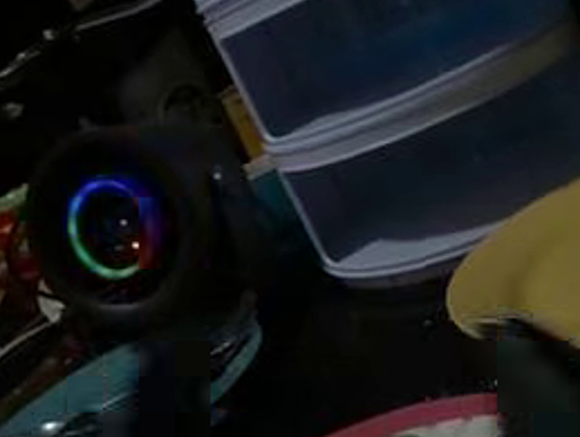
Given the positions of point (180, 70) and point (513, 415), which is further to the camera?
point (180, 70)

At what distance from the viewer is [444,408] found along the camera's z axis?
0.380 m

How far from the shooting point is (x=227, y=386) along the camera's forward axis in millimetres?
542

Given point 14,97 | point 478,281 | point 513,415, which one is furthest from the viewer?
point 14,97

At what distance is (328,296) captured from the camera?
62.4cm

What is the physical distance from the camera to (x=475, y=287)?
1.542 ft

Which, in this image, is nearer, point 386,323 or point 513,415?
point 513,415

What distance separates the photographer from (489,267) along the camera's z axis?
48.7 centimetres

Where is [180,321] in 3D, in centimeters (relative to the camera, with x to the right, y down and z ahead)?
(-7.5, 7.0, 61.8)

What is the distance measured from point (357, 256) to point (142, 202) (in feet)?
0.482

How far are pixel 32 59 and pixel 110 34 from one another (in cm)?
7.5

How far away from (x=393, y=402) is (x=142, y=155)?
259 millimetres

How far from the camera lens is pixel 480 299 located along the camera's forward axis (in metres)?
0.459

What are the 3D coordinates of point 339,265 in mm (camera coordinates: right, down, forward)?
(32, 31, 608)

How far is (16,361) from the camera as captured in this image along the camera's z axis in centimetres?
77.4

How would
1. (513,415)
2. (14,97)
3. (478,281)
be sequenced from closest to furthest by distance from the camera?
(513,415) < (478,281) < (14,97)

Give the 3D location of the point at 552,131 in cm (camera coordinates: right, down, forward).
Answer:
(15.7, -5.3, 54.9)

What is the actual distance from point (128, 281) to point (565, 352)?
0.539 m

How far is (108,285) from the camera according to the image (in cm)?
62.4

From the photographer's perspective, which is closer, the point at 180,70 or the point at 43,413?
the point at 43,413

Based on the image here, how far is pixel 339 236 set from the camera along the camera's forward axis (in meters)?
0.601

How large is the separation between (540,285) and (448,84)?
144 millimetres

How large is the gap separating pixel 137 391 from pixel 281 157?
49.0cm
